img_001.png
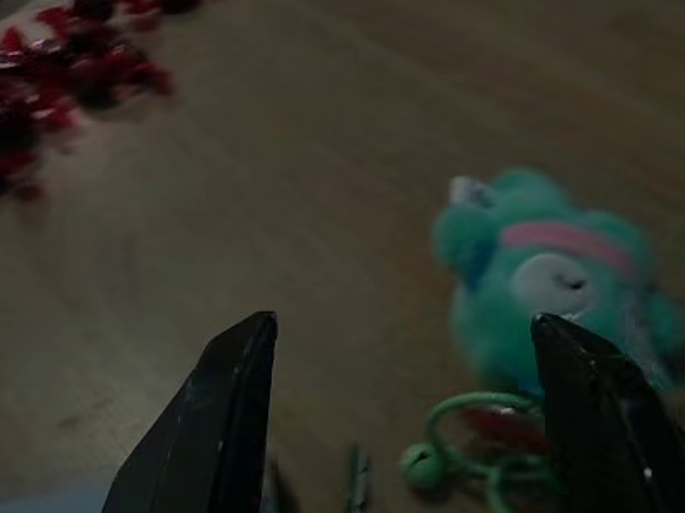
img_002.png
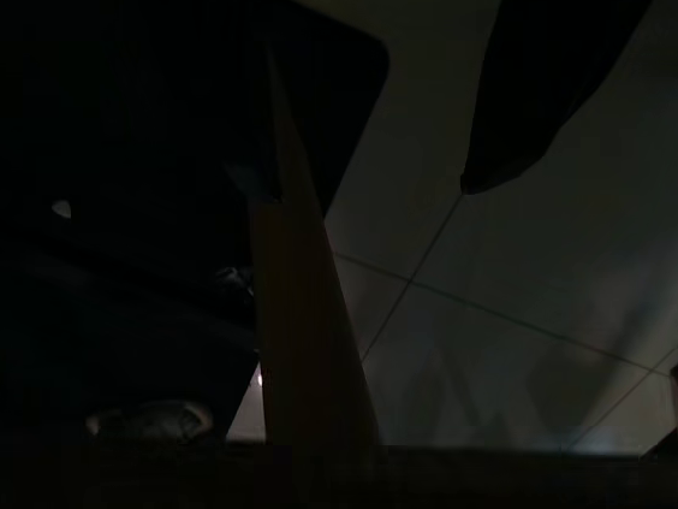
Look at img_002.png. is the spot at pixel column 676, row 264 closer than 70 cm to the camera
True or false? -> false
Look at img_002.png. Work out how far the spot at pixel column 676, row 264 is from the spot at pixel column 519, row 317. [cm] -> 29.9 cm
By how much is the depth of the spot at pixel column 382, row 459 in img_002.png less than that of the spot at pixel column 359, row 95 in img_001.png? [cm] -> 25.4 cm
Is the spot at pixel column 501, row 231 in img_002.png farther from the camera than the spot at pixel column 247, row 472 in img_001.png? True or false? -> true
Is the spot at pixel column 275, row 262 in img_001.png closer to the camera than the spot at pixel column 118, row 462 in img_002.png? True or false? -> false
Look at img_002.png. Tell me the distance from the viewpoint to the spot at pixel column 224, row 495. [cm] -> 6.9 cm
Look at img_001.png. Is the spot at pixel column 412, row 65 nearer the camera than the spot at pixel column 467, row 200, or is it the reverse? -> the spot at pixel column 467, row 200
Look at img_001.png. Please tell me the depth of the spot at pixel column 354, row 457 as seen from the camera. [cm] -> 21.4 cm
